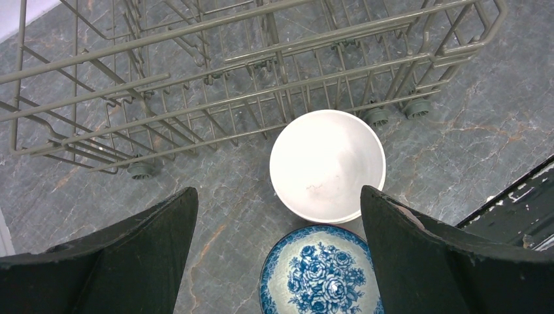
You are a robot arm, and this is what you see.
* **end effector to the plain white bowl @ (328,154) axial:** 124 millimeters.
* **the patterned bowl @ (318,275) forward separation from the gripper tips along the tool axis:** 14 millimeters.
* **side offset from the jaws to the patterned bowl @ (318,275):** 42 millimeters right.
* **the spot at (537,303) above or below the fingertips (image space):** Below.
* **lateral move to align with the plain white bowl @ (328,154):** 55 millimeters right.
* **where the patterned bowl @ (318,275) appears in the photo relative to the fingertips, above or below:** Below.
